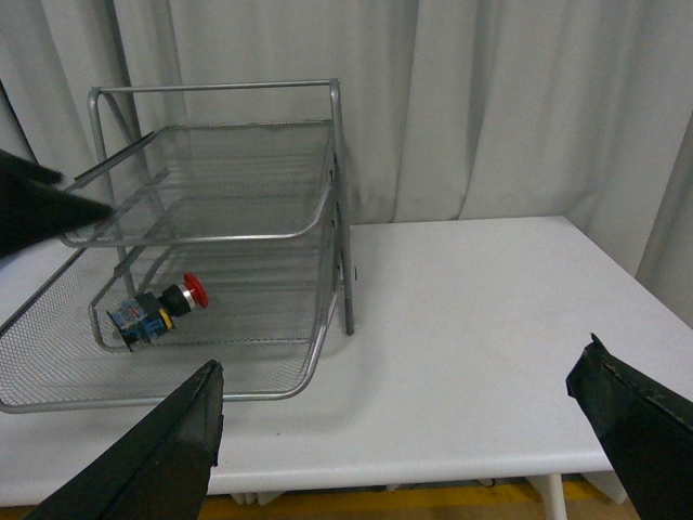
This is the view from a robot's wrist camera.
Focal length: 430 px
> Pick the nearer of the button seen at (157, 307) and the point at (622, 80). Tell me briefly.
the button seen at (157, 307)
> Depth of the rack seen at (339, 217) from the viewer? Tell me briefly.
48.1 cm.
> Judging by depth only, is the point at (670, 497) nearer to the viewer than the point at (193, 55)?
yes
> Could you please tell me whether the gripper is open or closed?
It is open.
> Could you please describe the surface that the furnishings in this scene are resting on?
They are resting on a smooth white table in front of a pale curtain.
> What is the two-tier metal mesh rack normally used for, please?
Storing or organizing items.
